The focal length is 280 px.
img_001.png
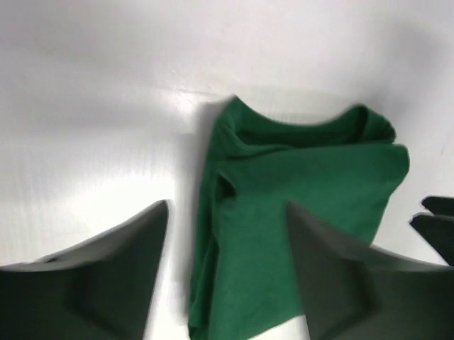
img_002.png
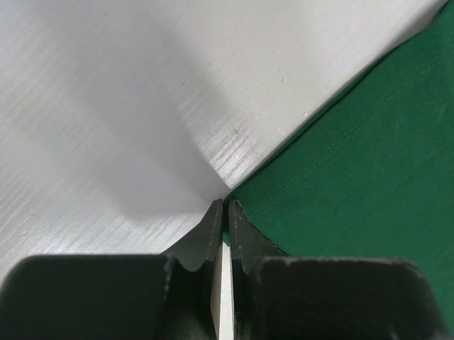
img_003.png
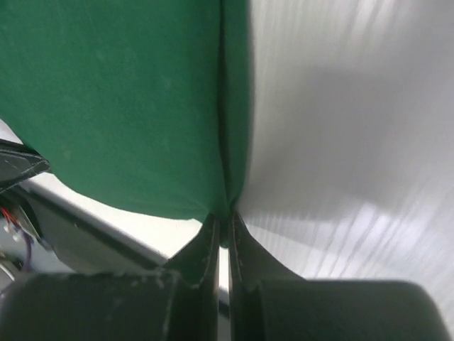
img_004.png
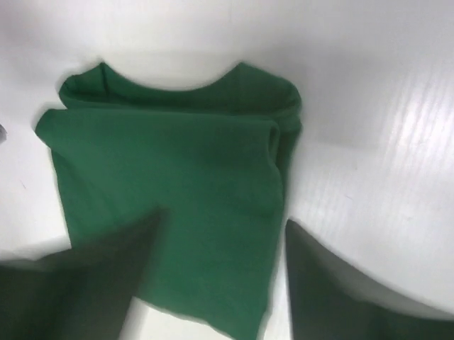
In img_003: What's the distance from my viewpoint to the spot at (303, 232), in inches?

5.0 in

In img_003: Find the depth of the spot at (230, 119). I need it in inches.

4.5 in

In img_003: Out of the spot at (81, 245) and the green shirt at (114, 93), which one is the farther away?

The spot at (81, 245)

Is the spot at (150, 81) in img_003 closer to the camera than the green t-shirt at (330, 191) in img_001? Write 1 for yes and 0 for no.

1

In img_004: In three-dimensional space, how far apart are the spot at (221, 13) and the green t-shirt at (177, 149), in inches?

4.0 in

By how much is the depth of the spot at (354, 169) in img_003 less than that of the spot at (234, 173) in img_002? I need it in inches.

1.8 in

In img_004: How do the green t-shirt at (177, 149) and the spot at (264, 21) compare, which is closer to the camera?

The spot at (264, 21)

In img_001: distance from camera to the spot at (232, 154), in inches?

8.5 in

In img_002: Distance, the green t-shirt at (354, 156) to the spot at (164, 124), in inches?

4.2 in

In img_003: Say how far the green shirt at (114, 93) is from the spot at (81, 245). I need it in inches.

8.9 in

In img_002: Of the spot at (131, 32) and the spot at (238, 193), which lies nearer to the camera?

The spot at (131, 32)

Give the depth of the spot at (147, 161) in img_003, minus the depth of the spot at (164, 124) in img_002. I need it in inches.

1.2 in

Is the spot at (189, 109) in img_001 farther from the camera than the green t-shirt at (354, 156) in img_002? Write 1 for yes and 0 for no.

1

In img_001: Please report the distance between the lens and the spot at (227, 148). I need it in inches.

8.4 in

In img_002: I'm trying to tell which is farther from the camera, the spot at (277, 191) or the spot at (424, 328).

The spot at (277, 191)

